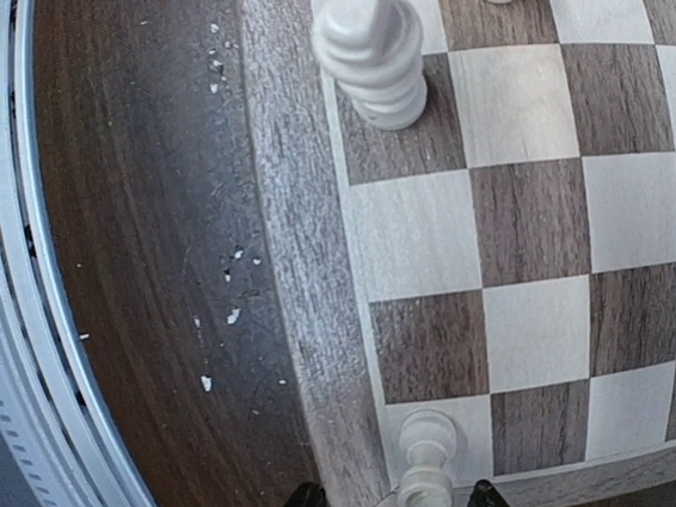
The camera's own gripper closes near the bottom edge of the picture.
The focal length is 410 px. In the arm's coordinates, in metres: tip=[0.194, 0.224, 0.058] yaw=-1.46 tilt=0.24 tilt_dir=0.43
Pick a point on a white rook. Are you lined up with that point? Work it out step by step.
White rook: pixel (426, 470)
Spot straight below the gripper: (400, 454)
Error right in the picture ≈ 0.008 m
Error up in the picture ≈ 0.011 m (measured parallel to the ground, though from here the point appears below the landing spot)
Picture right, in the arm's axes = (cos(yaw), sin(yaw)) = (cos(-1.46), sin(-1.46)) = (0.111, -0.994)
Picture up, in the arm's axes = (-sin(yaw), cos(yaw)) = (0.994, 0.111)
Move = error right × picture right + error up × picture up = 0.008 × (0.111, -0.994) + 0.011 × (0.994, 0.111) = (0.012, -0.007) m
Target = tip + move = (0.194, 0.224) + (0.012, -0.007) = (0.206, 0.217) m
Distance to move = √(0.012² + (-0.007)²) = 0.014 m
Lined up (within 0.02 m)? 0.014 < 0.02, so yes
